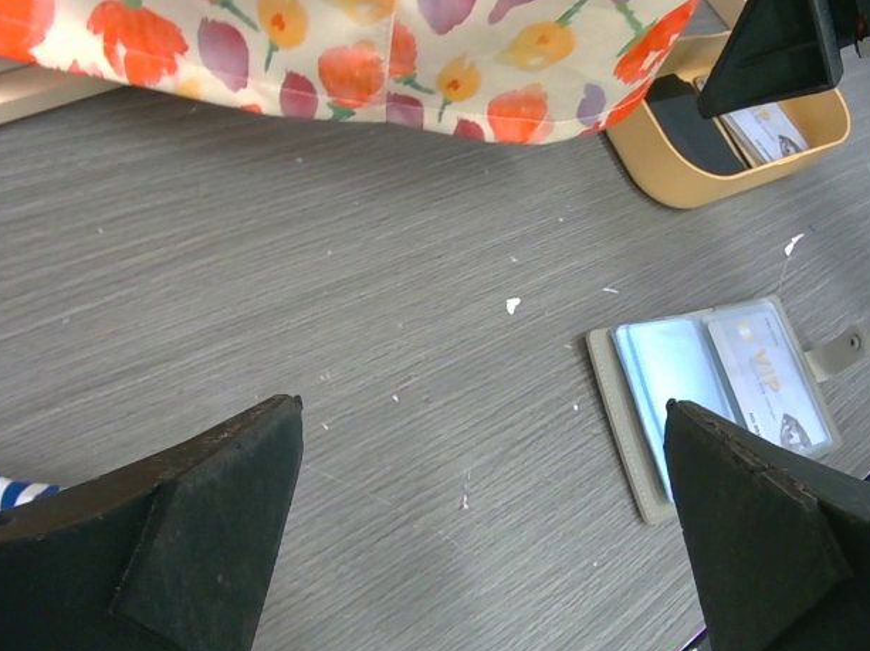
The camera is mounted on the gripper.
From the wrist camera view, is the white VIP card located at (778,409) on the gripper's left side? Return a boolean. False
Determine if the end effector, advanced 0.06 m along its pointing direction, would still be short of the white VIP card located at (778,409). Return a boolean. True
